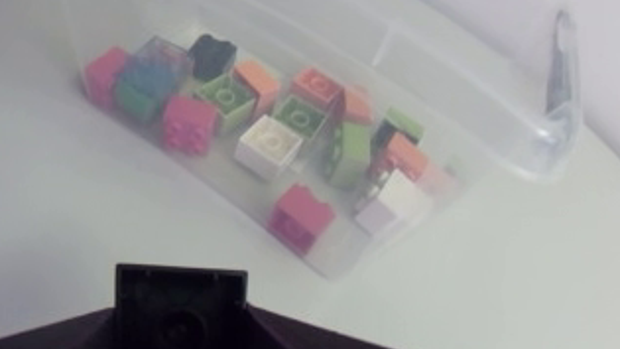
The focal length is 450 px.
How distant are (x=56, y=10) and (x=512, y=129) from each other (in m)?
0.393

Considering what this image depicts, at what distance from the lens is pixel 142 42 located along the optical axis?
0.697ft

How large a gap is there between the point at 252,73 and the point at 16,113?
206mm

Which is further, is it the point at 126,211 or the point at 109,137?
the point at 109,137

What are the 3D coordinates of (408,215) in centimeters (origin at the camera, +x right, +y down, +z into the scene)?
(4.4, 1.7, 19.4)

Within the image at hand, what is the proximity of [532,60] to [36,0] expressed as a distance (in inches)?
16.43

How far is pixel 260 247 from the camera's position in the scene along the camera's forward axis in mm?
271

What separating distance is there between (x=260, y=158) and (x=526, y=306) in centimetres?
23.9

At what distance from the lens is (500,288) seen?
1.021 ft

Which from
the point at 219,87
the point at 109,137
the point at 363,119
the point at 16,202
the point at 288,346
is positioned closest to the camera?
the point at 288,346

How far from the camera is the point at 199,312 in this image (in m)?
0.094

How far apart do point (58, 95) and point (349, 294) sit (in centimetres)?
25.1

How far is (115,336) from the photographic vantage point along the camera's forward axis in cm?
8.8

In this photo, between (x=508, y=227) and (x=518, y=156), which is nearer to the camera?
(x=518, y=156)

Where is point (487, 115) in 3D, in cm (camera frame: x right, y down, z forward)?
(5.2, -1.7, 12.2)

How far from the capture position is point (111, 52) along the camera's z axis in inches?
9.26

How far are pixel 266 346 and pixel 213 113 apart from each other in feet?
0.533

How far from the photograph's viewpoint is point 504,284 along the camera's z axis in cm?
31.4

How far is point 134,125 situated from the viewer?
283 millimetres

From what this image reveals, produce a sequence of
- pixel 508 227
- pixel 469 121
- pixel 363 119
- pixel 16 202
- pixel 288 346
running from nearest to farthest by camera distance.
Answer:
1. pixel 288 346
2. pixel 469 121
3. pixel 363 119
4. pixel 16 202
5. pixel 508 227

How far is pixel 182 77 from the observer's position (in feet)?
0.710

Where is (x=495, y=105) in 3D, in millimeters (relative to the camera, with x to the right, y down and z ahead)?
(54, -20, 120)
